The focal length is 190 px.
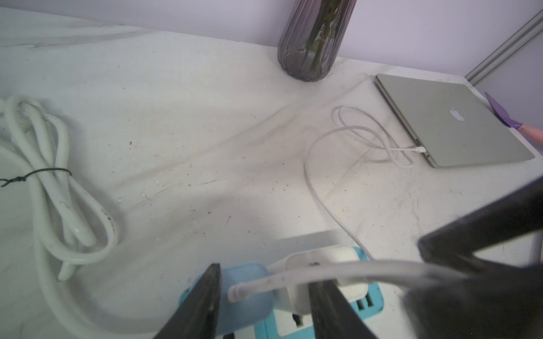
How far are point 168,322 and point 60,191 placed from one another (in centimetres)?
17.7

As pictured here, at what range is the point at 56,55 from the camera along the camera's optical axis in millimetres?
243

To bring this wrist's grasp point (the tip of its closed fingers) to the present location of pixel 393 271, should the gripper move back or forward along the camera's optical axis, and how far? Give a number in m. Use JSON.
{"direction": "back", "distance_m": 0.026}

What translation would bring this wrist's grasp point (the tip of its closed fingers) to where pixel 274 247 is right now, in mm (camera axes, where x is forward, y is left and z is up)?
(93, -6, -23)

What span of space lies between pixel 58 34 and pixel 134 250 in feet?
1.025

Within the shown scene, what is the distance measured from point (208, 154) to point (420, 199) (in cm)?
29.7

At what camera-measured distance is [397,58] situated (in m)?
0.484

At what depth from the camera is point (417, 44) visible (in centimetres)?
46.9

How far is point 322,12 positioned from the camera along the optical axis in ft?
0.922

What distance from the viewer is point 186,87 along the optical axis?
0.270m

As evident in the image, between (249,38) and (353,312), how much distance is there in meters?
0.430

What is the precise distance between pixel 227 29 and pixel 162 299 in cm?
40.2

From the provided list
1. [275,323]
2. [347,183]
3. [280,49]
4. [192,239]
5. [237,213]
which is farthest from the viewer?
[280,49]

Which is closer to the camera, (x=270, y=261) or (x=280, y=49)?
(x=270, y=261)

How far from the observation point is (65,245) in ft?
0.491

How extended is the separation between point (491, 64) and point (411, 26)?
0.347m

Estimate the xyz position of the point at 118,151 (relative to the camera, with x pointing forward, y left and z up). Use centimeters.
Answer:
(19.8, 15.6, 1.6)

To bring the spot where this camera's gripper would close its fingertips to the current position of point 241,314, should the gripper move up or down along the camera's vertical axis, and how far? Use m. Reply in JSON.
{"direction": "down", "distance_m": 0.022}

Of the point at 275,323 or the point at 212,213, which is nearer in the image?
the point at 275,323

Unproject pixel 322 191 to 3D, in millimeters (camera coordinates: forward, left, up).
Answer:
(236, -67, -27)

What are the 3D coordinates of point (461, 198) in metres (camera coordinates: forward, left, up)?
(0.293, -0.299, -0.045)

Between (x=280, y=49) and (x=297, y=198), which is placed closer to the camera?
(x=297, y=198)

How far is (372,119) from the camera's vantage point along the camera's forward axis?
1.117ft

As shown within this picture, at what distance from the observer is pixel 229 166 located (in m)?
0.221

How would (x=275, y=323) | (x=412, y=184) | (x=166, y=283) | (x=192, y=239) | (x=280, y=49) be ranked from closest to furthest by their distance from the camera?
1. (x=275, y=323)
2. (x=166, y=283)
3. (x=192, y=239)
4. (x=412, y=184)
5. (x=280, y=49)

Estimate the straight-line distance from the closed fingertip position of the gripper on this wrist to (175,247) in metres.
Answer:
0.110

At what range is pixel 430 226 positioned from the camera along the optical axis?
9.84 inches
